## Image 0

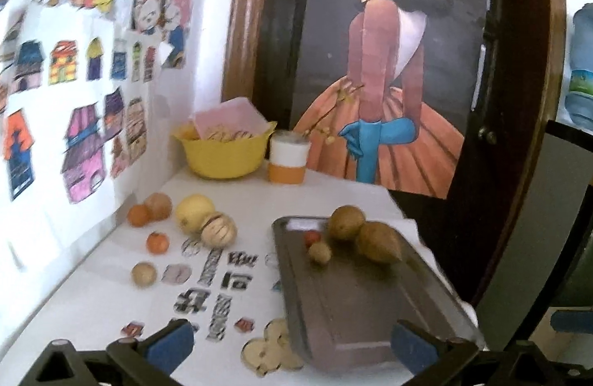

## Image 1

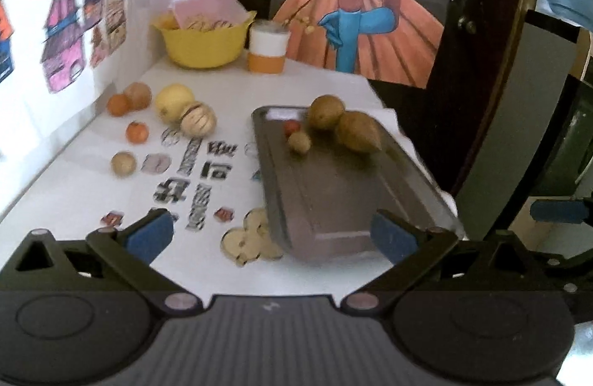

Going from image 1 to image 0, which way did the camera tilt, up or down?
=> up
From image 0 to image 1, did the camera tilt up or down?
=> down
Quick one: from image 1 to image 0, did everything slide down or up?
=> down
